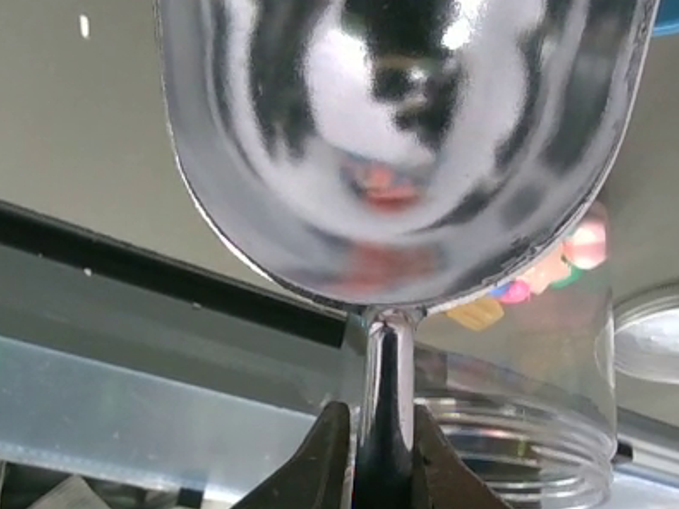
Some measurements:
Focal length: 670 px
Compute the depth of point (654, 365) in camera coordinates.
0.32 m
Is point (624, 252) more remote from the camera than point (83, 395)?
nope
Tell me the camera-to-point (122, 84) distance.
0.21 m
